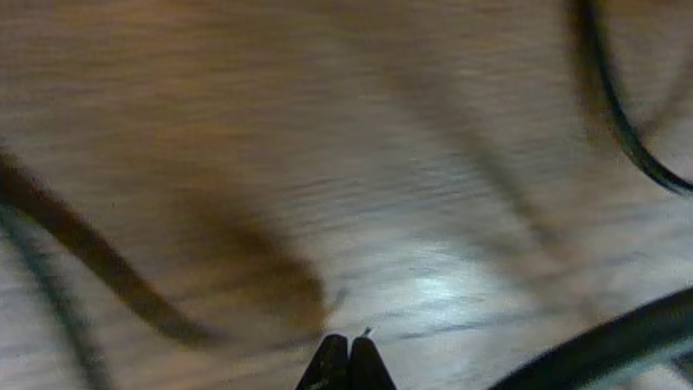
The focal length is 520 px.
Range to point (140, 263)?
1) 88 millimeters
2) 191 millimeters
1
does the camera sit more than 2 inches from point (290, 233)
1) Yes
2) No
1
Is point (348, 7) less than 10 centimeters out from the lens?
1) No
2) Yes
2
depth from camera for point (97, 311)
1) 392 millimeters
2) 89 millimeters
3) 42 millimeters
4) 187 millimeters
2
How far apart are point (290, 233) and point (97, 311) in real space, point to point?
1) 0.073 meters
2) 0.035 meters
2
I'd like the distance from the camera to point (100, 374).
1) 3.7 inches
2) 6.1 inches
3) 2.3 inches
1
